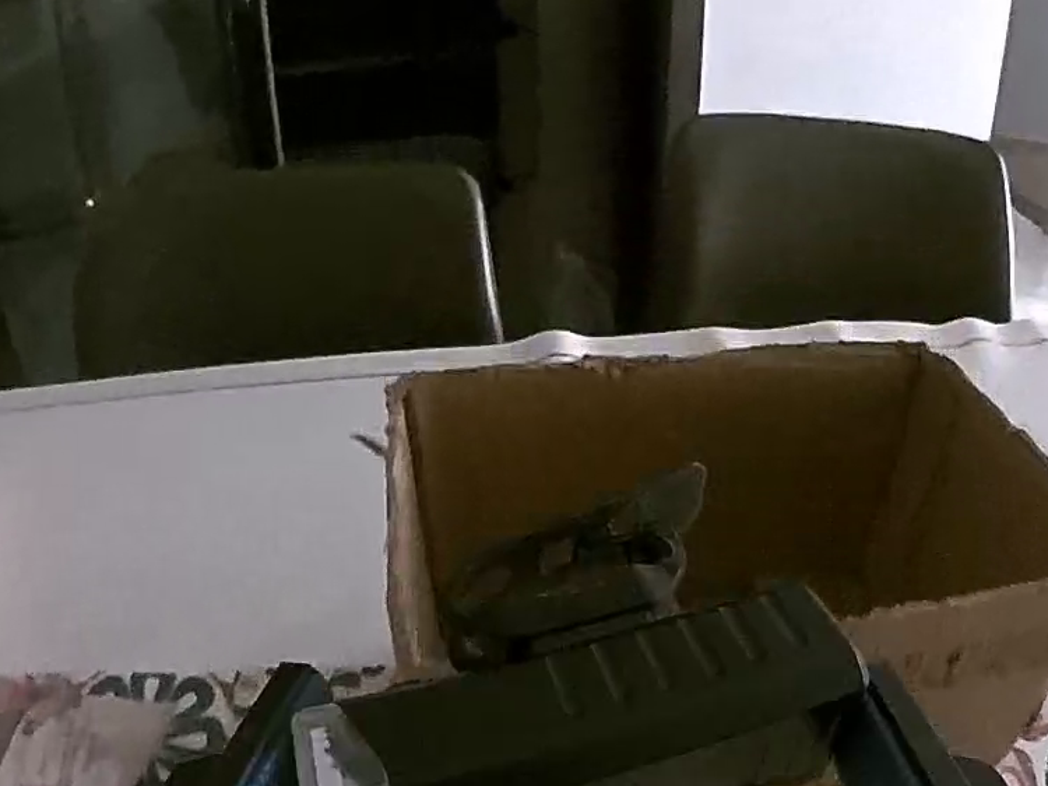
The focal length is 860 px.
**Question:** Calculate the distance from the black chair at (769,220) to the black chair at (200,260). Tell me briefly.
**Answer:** Roughly 20.5 inches.

